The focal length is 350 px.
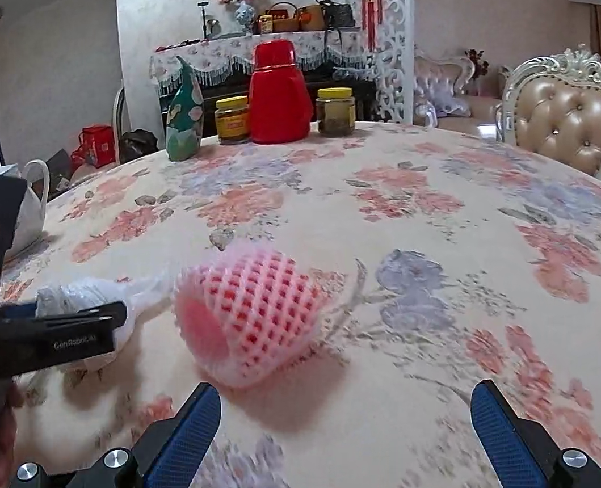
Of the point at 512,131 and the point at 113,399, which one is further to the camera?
the point at 512,131

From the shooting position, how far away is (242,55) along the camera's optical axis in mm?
2187

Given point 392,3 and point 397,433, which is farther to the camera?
point 392,3

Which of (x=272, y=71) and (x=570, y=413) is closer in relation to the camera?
(x=570, y=413)

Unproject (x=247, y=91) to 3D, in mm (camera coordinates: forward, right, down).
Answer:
(2213, -380, -1046)

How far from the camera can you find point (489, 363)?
19.3 cm

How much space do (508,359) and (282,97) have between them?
68.4cm

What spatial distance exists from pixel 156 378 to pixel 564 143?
1245mm

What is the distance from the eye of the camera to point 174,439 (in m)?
0.079

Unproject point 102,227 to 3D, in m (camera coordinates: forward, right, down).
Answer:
(0.470, -0.301, -0.034)

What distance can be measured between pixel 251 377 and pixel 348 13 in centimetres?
289.1

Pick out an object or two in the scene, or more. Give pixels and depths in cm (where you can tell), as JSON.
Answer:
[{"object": "red thermos", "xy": [278, 96], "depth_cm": 71.9}, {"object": "net", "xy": [253, 317]}, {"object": "bag", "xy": [77, 289], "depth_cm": 21.4}, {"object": "green bottle", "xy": [185, 113], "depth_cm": 70.2}]

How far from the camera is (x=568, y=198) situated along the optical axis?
1.401 ft

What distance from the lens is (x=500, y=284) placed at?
0.863 ft

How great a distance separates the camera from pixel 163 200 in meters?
0.526

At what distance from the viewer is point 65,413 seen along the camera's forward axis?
187 mm

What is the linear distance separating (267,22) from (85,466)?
8.878ft

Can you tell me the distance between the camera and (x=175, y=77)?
208.0 cm
